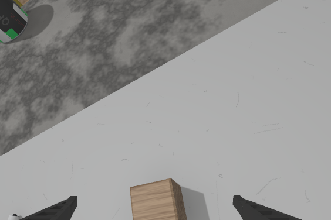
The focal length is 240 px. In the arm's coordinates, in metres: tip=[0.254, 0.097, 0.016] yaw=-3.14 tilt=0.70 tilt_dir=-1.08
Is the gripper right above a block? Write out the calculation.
Block: pixel (158, 207)
Where the gripper would land if lowered vertically: (159, 202)
Error right in the image: about -0.001 m
Error up in the image: about -0.004 m
Image right, in the arm's axes = (cos(yaw), sin(yaw)) = (cos(-3.14), sin(-3.14)) = (-1.000, -0.002)
Image up, in the arm's axes = (-sin(yaw), cos(yaw)) = (0.002, -1.000)
Move = error right * image right + error up * image up = -0.001 * (-1.000, -0.002) + (-0.004) * (0.002, -1.000) = (0.001, 0.004) m
New position = tip + move = (0.254, 0.097) + (0.001, 0.004) = (0.255, 0.101) m
Distance to move = sqrt(0.001^2 + 0.004^2) = 0.004 m
Lined up (within 0.02 m)? 0.004 < 0.02, so yes
